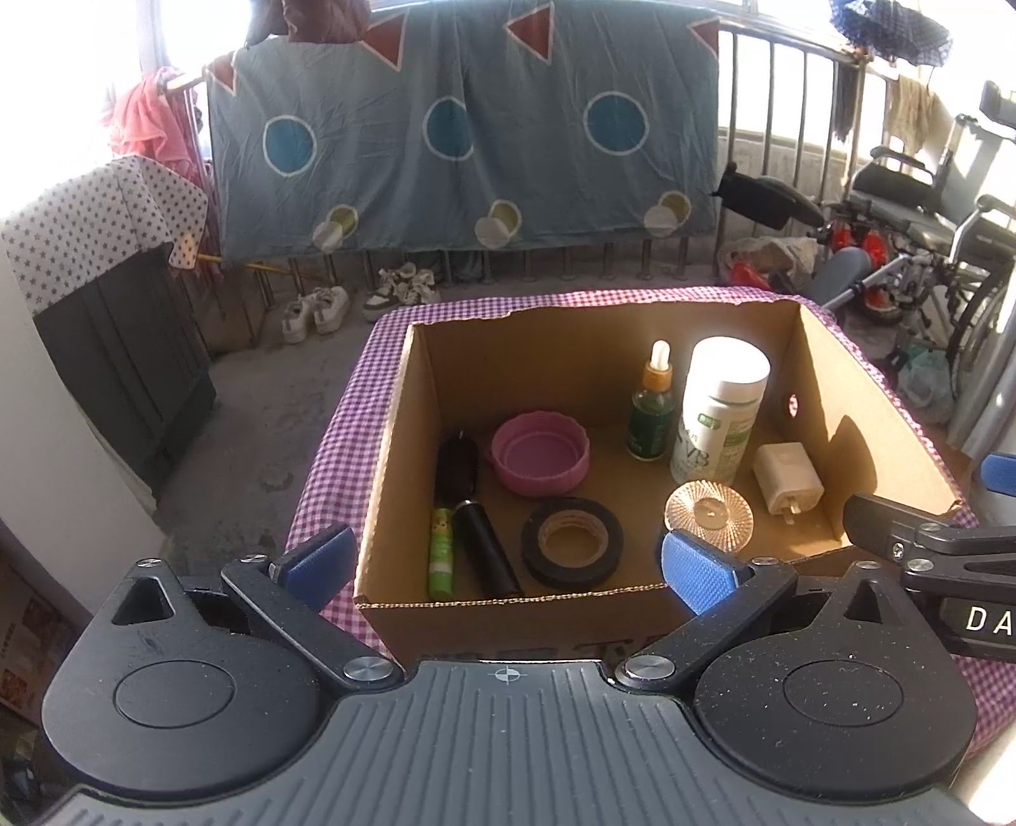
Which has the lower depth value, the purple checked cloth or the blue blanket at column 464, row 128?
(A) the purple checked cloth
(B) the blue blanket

(A)

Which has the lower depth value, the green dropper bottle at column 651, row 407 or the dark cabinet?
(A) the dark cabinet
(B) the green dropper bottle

(B)

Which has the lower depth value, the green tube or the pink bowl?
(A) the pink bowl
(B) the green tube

(B)

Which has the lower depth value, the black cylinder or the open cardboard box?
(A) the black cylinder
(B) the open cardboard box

(B)

